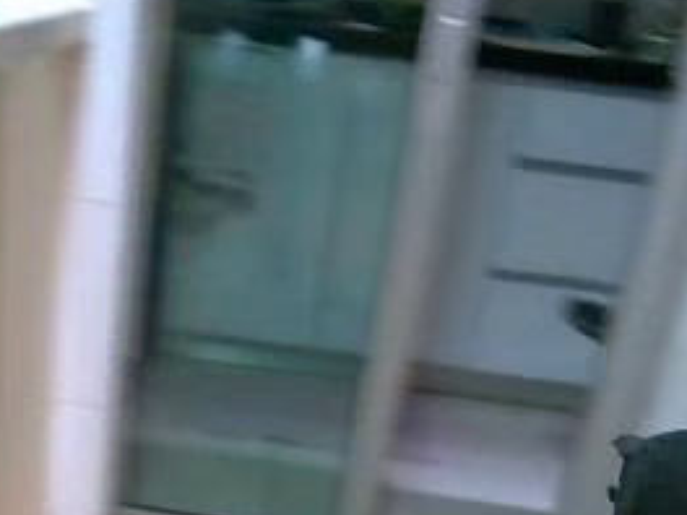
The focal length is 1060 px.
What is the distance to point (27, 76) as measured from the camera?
3.256 ft

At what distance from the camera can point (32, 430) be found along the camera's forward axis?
3.752ft

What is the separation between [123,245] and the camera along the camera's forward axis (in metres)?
1.210

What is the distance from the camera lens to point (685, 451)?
9.4 centimetres

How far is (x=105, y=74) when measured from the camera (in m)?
1.158

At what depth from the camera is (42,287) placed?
1.128 m

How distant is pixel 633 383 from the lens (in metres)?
1.308

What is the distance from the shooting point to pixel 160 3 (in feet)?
4.034
